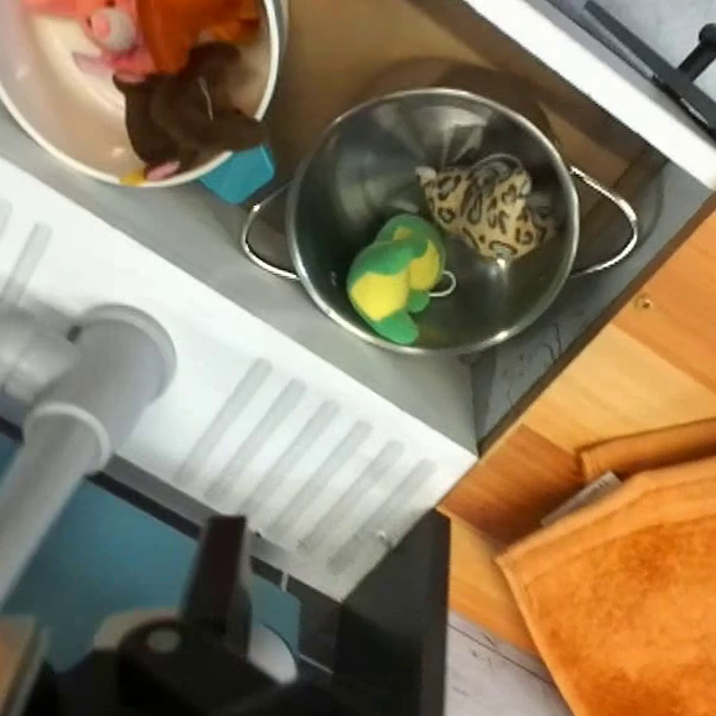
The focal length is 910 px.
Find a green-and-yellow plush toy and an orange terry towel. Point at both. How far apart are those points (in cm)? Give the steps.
Green-and-yellow plush toy: at (398, 268), depth ≈ 42.7 cm
Orange terry towel: at (624, 571), depth ≈ 43.4 cm
Gap in the image plane ≈ 18.0 cm
Depth gap = 43.4 - 42.7 = 0.7 cm
Straight-line distance = sqrt(gap in the image plane^2 + depth gap^2) = sqrt(18.0^2 + 0.7^2) = 18.0 cm
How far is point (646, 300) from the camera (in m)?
0.377
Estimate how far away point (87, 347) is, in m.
0.371
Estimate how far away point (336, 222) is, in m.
0.427
